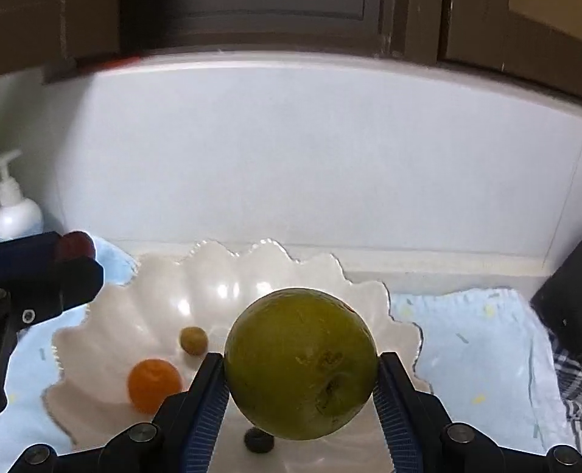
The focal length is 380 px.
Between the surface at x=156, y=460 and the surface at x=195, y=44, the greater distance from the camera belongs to the surface at x=195, y=44.
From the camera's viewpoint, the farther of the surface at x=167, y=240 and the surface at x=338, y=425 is the surface at x=167, y=240.
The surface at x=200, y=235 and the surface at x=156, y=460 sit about 33.9 cm from each other.
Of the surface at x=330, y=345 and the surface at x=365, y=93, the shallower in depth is the surface at x=330, y=345.
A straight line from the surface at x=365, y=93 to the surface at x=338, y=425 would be 29.4 cm long.
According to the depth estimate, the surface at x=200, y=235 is 39.7 cm from the camera.
